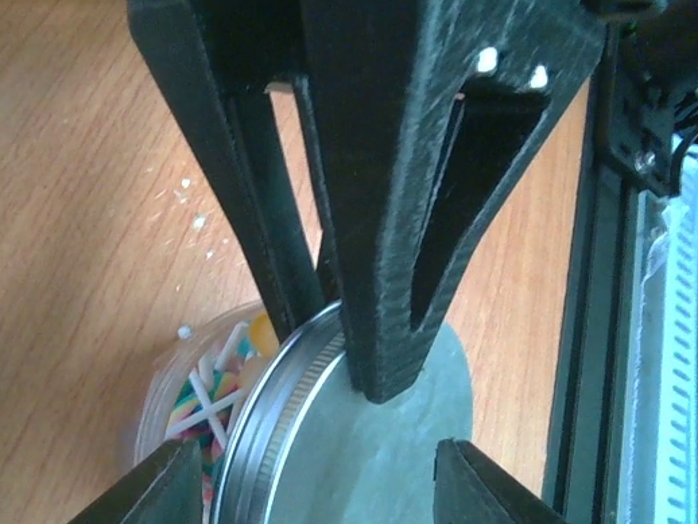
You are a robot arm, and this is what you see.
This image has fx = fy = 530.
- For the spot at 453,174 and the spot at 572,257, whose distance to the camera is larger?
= spot at 572,257
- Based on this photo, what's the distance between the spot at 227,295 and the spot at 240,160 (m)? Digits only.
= 0.108
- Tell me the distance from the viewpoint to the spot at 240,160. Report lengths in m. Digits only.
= 0.092
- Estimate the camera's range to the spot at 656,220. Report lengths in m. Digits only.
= 0.367
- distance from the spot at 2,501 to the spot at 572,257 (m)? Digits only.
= 0.292
